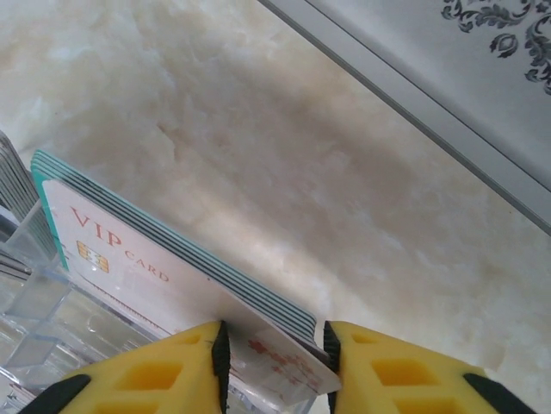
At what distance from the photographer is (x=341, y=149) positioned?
21.4cm

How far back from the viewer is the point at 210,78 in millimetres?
222

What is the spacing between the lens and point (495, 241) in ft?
0.668

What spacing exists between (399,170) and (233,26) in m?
0.149

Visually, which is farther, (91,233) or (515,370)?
(515,370)

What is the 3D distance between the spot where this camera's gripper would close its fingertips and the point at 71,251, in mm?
74

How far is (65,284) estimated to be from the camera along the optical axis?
7.27 inches

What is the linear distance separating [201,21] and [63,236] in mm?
189

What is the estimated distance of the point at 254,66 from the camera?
22.5cm

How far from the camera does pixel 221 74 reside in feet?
0.732

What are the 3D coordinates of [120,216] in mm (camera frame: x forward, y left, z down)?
(83, 38, 2)

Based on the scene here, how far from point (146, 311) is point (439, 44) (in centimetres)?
22.4

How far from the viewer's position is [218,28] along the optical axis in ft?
0.758

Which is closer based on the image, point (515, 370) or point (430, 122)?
point (515, 370)

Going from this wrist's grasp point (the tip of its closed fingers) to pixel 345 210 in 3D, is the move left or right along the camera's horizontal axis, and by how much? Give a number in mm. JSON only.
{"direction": "right", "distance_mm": 42}

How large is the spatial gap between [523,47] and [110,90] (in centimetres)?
24.4

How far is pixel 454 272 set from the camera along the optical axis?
199 mm

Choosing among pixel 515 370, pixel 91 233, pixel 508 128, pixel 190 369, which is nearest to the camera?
pixel 190 369

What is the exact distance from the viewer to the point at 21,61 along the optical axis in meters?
0.220

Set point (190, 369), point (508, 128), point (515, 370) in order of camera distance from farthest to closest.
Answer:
point (508, 128) > point (515, 370) > point (190, 369)

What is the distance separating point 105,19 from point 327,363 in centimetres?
25.8

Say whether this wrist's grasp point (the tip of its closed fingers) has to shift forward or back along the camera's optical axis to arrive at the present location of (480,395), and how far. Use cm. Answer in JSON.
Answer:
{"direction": "back", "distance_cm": 3.7}

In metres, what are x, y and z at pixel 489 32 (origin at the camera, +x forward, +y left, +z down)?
(0.187, -0.119, -0.099)

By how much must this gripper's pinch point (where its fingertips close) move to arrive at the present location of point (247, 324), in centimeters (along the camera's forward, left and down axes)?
(-1.0, 0.8, -0.7)

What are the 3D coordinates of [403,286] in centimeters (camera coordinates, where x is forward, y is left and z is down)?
(19.6, -7.4, 4.4)

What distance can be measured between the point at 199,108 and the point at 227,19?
0.231ft

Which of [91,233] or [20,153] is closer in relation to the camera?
[91,233]
